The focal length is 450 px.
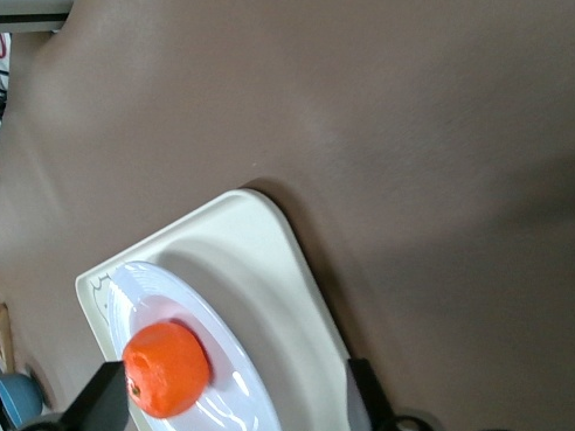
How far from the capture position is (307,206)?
0.846ft

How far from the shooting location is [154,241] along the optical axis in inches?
14.62

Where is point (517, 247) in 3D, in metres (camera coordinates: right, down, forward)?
(0.094, 0.013, 0.189)

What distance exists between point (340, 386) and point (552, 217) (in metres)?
0.164

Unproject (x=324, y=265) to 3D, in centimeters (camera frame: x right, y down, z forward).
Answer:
(2.1, 2.9, 26.5)

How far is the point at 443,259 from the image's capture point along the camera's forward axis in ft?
0.699

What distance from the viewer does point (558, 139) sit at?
0.546ft

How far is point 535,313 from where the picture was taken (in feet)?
0.634

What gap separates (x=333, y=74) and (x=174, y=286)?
0.237 metres

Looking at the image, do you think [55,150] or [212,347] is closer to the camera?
[212,347]

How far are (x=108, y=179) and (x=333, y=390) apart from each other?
0.273 m

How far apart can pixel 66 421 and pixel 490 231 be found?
6.69 inches

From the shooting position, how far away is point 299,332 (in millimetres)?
292

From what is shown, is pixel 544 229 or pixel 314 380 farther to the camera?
pixel 314 380

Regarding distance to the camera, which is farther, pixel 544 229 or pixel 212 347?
pixel 212 347

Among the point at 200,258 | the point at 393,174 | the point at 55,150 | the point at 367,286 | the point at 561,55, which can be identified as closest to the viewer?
the point at 561,55

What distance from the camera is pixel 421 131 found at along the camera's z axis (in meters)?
0.200

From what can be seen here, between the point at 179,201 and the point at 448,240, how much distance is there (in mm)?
207

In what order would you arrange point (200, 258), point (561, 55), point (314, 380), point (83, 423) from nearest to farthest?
point (83, 423) → point (561, 55) → point (314, 380) → point (200, 258)

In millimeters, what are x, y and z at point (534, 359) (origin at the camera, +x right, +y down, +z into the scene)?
(106, 62, 200)

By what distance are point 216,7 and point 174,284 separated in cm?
22.1

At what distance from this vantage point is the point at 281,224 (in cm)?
26.0

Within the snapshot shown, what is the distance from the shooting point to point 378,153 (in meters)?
0.217
